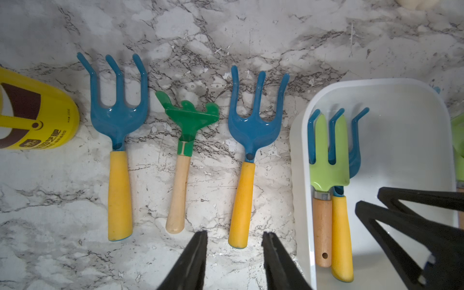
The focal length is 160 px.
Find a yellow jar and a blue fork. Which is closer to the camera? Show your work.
Yellow jar: pixel (47, 112), depth ≈ 16.9 cm
Blue fork: pixel (255, 133), depth ≈ 21.7 cm
Compare the depths: 16.9 < 21.7
Closer to the camera: yellow jar
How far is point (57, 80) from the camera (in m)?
0.212
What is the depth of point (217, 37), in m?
0.226
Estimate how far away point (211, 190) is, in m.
0.224
